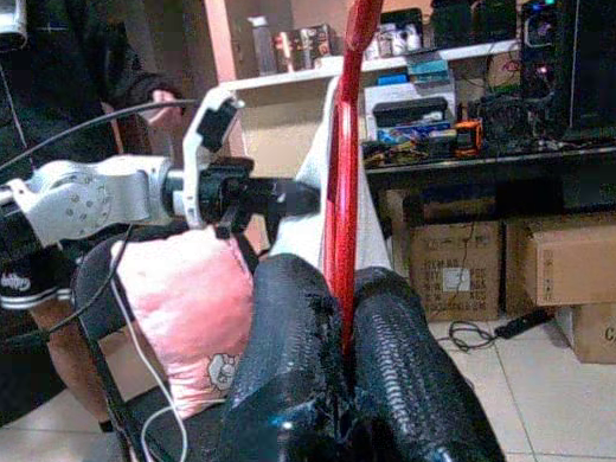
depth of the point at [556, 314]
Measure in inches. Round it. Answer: 55 in.
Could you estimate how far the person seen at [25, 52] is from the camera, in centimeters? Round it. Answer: 90 cm.
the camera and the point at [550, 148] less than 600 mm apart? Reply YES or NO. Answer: NO.
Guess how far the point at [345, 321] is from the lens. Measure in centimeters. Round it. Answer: 8 cm.
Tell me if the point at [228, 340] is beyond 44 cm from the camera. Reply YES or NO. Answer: YES.
